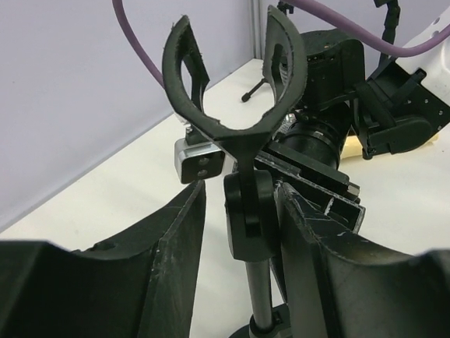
Can you tell how far the round-base stand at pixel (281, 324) is from the camera?
Answer: Roughly 20.2 centimetres from the viewpoint.
Lateral offset direction of the round-base stand relative to the TCP: left or right?
Answer: I'd say right.
